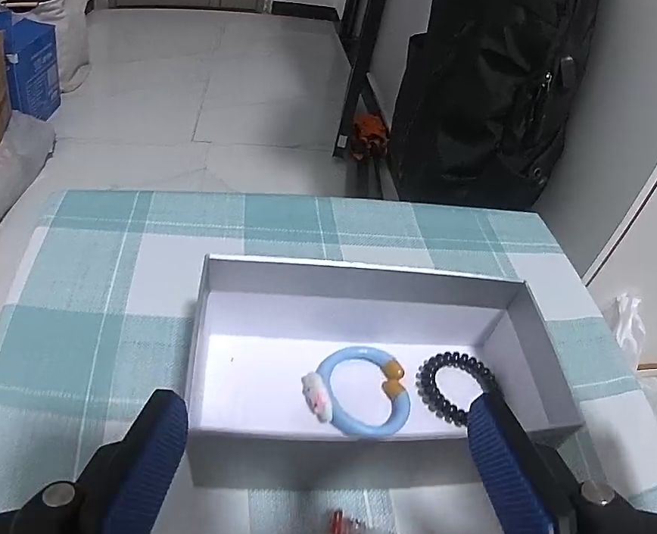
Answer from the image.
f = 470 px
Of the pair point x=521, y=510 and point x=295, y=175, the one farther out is point x=295, y=175.
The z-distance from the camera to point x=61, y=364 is 23 cm.
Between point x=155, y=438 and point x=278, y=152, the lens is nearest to point x=155, y=438.
